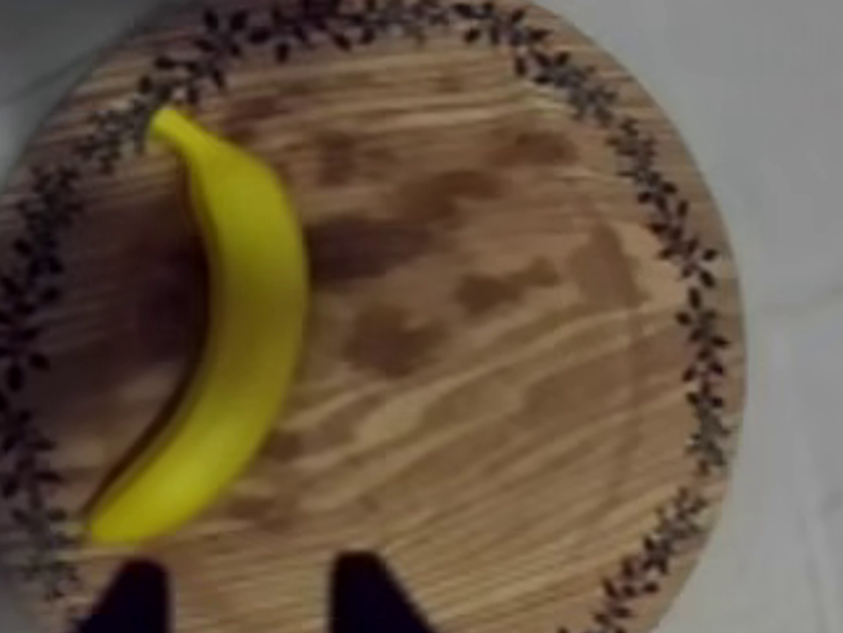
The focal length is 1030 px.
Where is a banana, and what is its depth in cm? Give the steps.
Pixel: (200, 450)
Opposite edges: (180, 526), (239, 150)
Apparent size = sqrt((239 - 180)^2 + (526 - 150)^2) = 381 px
True size ≈ 12.6 cm
Depth = focal length * true size / apparent size = 1030 * 12.6 / 381 = 34.1 cm
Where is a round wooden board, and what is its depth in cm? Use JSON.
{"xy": [502, 442], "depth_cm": 38.2}
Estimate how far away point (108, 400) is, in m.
0.35
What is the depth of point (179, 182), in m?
0.35
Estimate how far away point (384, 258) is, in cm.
36.9
